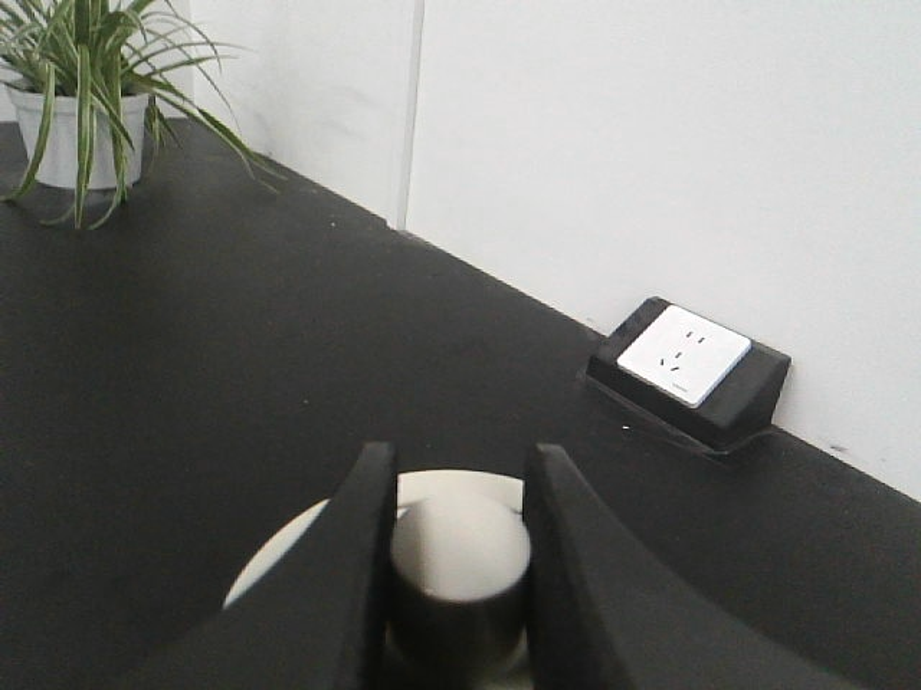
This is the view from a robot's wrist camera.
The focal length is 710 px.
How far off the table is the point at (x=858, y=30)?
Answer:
33.5 cm
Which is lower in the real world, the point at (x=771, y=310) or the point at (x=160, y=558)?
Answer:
the point at (x=160, y=558)
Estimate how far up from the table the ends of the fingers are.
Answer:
26.0 cm
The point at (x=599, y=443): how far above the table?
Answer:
0.0 cm
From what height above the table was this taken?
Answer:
34.0 cm
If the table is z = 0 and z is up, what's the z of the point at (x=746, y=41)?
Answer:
31.5 cm
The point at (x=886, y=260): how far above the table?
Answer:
17.9 cm
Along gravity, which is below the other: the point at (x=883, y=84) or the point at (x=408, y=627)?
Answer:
the point at (x=408, y=627)
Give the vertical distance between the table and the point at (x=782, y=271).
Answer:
14.0 cm
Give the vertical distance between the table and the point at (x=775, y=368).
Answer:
6.4 cm
